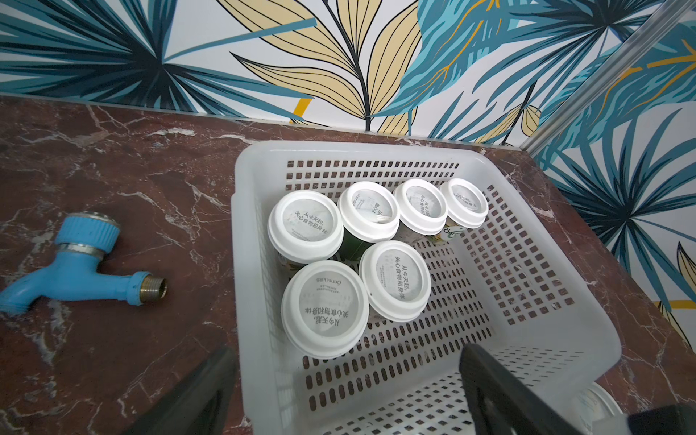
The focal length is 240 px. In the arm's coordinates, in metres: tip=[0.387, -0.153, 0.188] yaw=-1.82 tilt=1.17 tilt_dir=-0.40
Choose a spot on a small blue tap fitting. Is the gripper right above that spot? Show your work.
Small blue tap fitting: pixel (71, 280)
Going straight down, the gripper lands at: (285, 395)
Gap right in the image ~ -0.188 m
Gap up in the image ~ 0.070 m
Image right, in the arm's axes = (cos(yaw), sin(yaw)) = (cos(-1.82), sin(-1.82)) = (-0.247, -0.969)
Image up, in the arm's axes = (-sin(yaw), cos(yaw)) = (0.969, -0.247)
Move = gap right * image right + gap up * image up = -0.188 * (-0.247, -0.969) + 0.070 * (0.969, -0.247) = (0.114, 0.165) m
New position = tip + move = (0.387, -0.153) + (0.114, 0.165) = (0.501, 0.012) m
Length of the move = sqrt(0.114**2 + 0.165**2) = 0.201 m
Lined up (within 0.02 m)? 0.201 >= 0.02, so no
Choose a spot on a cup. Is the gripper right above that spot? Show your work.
Cup: pixel (324, 309)
Going straight down, the gripper lands at: (285, 395)
Gap right in the image ~ 0.013 m
Gap up in the image ~ 0.049 m
Image right, in the arm's axes = (cos(yaw), sin(yaw)) = (cos(-1.82), sin(-1.82)) = (-0.247, -0.969)
Image up, in the arm's axes = (-sin(yaw), cos(yaw)) = (0.969, -0.247)
Move = gap right * image right + gap up * image up = 0.013 * (-0.247, -0.969) + 0.049 * (0.969, -0.247) = (0.044, -0.025) m
New position = tip + move = (0.387, -0.153) + (0.044, -0.025) = (0.431, -0.178) m
Length of the move = sqrt(0.044**2 + (-0.025)**2) = 0.051 m
Lined up (within 0.02 m)? 0.051 >= 0.02, so no
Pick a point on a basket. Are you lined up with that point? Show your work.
Basket: pixel (513, 301)
Going straight down, the gripper lands at: (285, 395)
Gap right in the image ~ 0.277 m
Gap up in the image ~ 0.098 m
Image right, in the arm's axes = (cos(yaw), sin(yaw)) = (cos(-1.82), sin(-1.82)) = (-0.247, -0.969)
Image up, in the arm's axes = (-sin(yaw), cos(yaw)) = (0.969, -0.247)
Move = gap right * image right + gap up * image up = 0.277 * (-0.247, -0.969) + 0.098 * (0.969, -0.247) = (0.027, -0.293) m
New position = tip + move = (0.387, -0.153) + (0.027, -0.293) = (0.414, -0.446) m
Length of the move = sqrt(0.027**2 + (-0.293)**2) = 0.294 m
Lined up (within 0.02 m)? 0.294 >= 0.02, so no
